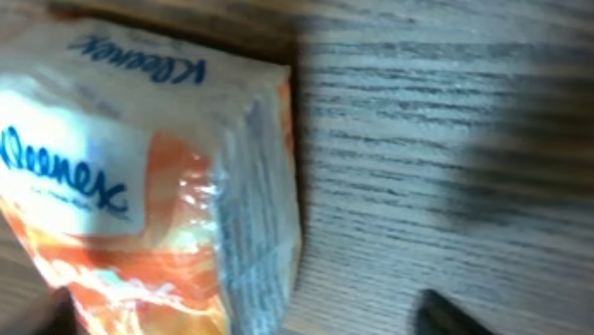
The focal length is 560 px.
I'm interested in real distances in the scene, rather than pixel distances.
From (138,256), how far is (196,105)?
0.025 metres

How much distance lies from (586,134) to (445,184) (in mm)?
23

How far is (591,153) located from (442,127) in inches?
0.82

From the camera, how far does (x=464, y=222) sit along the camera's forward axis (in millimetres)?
103

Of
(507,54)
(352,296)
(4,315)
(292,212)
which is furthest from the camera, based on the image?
(4,315)

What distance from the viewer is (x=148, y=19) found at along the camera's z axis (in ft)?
0.312

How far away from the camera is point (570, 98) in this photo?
0.264ft

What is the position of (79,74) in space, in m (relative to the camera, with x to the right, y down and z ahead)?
(-0.033, -0.014, 0.081)

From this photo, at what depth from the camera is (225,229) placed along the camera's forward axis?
0.080m

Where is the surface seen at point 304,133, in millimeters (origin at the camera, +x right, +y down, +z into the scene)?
(1, -6, 101)

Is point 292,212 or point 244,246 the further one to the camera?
point 292,212

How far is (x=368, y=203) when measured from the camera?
10.8cm

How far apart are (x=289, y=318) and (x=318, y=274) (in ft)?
0.080

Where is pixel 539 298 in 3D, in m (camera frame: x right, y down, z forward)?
(0.044, 0.024, 0.110)

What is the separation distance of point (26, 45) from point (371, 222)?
0.233 ft

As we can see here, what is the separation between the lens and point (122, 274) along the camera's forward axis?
8.8 cm

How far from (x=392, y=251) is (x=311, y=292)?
29 millimetres

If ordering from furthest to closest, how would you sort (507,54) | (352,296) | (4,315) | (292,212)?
(4,315)
(352,296)
(292,212)
(507,54)

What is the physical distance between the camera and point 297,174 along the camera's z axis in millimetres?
109

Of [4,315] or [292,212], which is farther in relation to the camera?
[4,315]

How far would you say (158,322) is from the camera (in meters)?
0.094

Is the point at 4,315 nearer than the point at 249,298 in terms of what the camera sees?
No

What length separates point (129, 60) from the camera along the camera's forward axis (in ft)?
0.282
